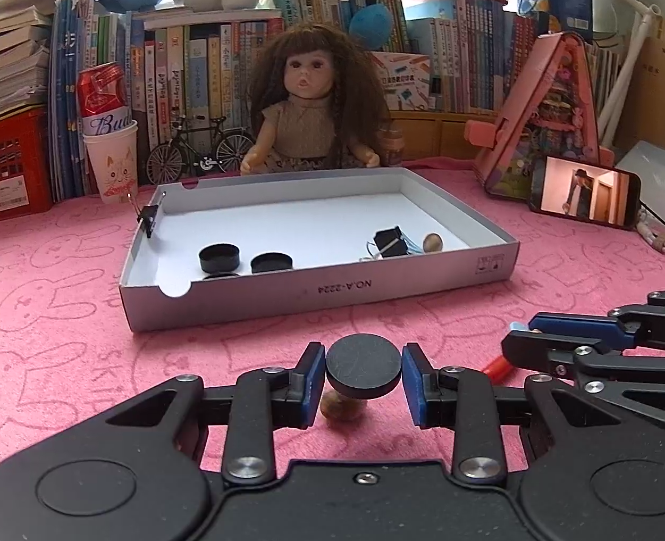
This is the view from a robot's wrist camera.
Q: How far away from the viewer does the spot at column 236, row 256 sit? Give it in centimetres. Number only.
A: 31.6
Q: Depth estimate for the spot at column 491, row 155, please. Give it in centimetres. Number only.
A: 51.3
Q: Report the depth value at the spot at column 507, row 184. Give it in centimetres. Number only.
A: 49.8
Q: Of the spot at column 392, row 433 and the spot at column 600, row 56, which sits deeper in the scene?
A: spot at column 600, row 56
